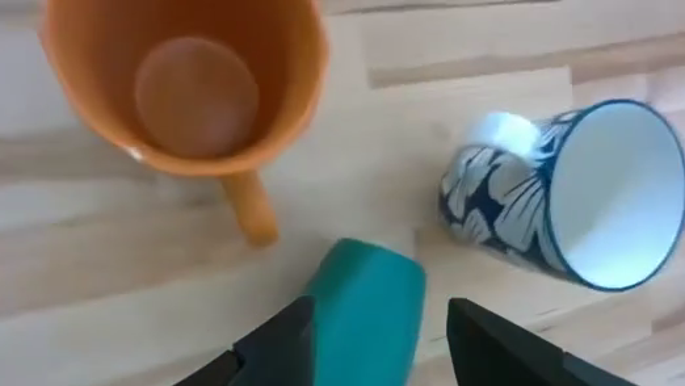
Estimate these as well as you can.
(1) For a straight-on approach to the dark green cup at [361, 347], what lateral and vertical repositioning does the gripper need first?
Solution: Left 0.3 cm, then down 5.4 cm.
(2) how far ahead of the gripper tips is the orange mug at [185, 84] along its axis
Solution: 13.4 cm.
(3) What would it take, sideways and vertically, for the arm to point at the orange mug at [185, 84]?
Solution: Left 9.2 cm, then up 5.6 cm.
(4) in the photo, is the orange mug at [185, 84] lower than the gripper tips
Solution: No.
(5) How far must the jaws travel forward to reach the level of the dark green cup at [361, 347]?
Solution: 6.5 cm.
